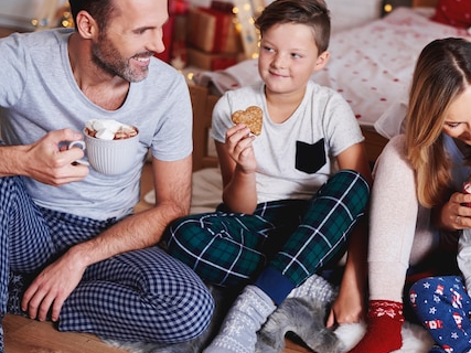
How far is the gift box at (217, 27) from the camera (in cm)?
446.5
